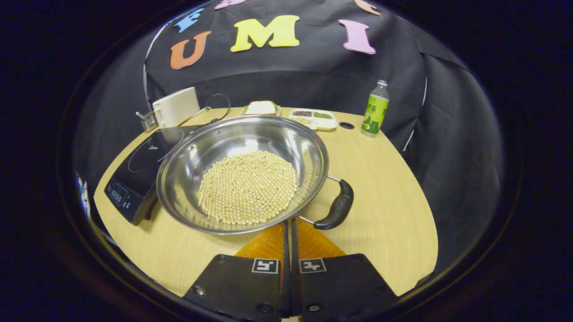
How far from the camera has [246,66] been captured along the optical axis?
55.9cm

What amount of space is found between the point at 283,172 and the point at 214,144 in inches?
6.31

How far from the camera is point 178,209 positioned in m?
0.14

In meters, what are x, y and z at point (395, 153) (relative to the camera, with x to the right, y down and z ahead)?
(0.319, -0.038, 0.336)

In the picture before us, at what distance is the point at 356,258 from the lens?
0.207 ft

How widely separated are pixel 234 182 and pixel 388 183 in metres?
0.30

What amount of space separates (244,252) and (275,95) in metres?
0.76

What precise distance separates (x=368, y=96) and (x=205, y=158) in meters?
0.79

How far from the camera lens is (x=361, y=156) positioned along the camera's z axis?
0.32m

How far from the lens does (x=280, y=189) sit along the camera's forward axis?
220 millimetres

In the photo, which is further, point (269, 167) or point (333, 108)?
point (333, 108)

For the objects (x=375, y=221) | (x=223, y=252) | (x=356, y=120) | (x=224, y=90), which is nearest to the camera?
(x=223, y=252)

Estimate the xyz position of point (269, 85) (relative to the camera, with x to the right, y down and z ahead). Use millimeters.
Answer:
(-93, -460, 631)

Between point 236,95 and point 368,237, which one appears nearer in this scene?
point 368,237

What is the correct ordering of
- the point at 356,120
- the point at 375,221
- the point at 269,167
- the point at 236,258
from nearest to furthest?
the point at 236,258, the point at 375,221, the point at 269,167, the point at 356,120

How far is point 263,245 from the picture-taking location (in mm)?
94

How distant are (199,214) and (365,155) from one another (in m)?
0.38

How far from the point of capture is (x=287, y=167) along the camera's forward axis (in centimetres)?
25.3

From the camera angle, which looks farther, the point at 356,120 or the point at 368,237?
the point at 356,120

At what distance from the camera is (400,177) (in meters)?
0.26

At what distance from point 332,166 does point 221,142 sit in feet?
0.79

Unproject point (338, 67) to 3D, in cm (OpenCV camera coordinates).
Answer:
(25.0, -53.8, 52.1)

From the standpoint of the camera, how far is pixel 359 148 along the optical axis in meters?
0.35
